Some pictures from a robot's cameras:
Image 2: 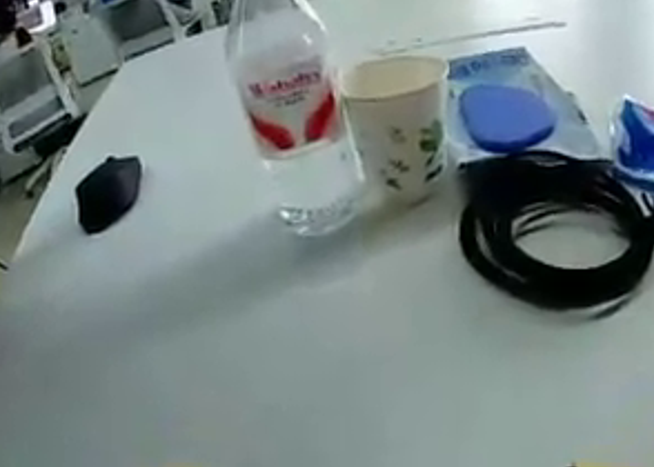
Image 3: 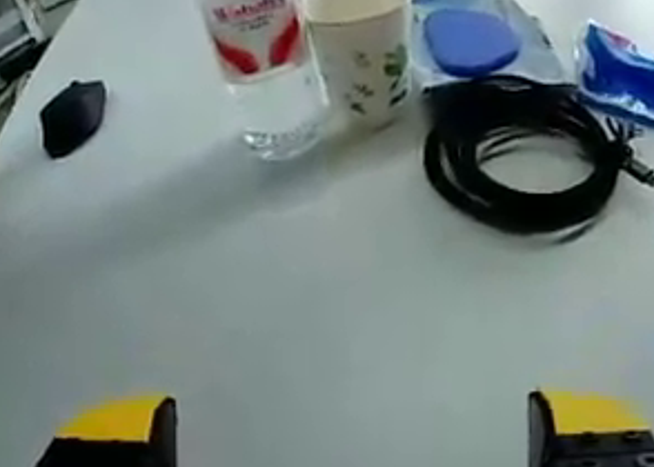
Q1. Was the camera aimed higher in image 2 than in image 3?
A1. Yes

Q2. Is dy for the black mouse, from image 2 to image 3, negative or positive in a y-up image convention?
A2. Positive

